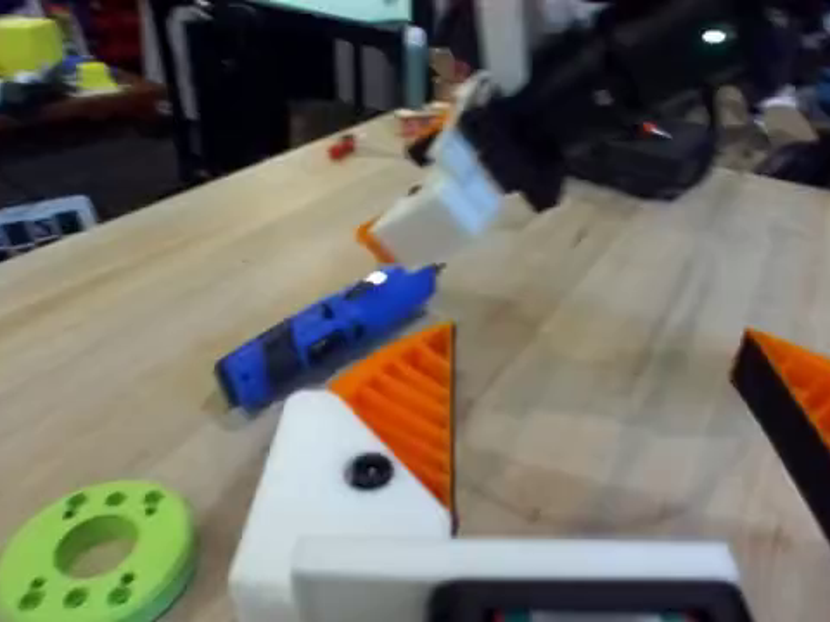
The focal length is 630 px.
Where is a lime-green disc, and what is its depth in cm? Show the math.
Location: (132, 515)
Edges: (4, 551), (192, 551)
Size in pixels = 192 - 4 = 188 px
Actual size ~ 9.0 cm
Distance = focal length * actual size / size in pixels = 630 * 9.0 / 188 = 30.2 cm
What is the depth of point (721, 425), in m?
0.44
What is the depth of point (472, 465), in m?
0.40
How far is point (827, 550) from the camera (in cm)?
36.0
